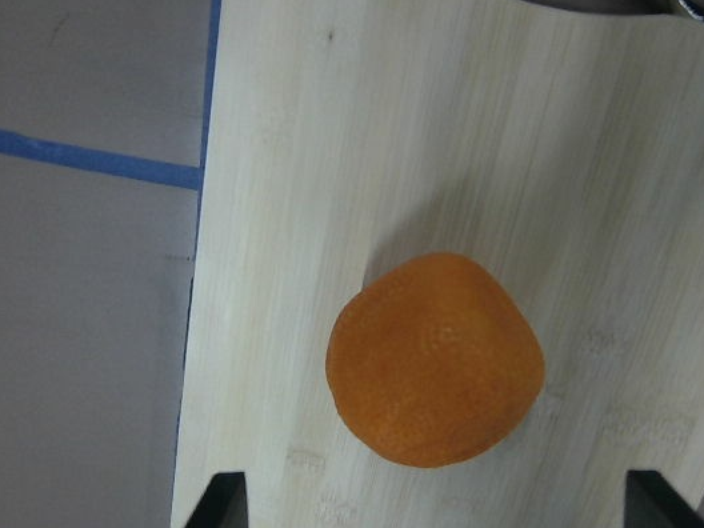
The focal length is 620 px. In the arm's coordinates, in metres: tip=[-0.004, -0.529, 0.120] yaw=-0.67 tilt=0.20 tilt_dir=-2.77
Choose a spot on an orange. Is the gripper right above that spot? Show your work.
Orange: pixel (436, 363)
Spot straight below the gripper: (434, 408)
Offset right in the picture ≈ 0.000 m
Offset up in the picture ≈ 0.016 m
Picture right, in the arm's axes = (cos(yaw), sin(yaw)) = (cos(-0.67), sin(-0.67)) = (0.784, -0.621)
Picture up, in the arm's axes = (-sin(yaw), cos(yaw)) = (0.621, 0.784)
Move = offset right × picture right + offset up × picture up = 0.000 × (0.784, -0.621) + 0.016 × (0.621, 0.784) = (0.010, 0.013) m
Target = tip + move = (-0.004, -0.529) + (0.010, 0.013) = (0.006, -0.516) m
Distance to move = √(0.010² + 0.013²) = 0.016 m
Lined up (within 0.02 m)? 0.016 < 0.02, so yes
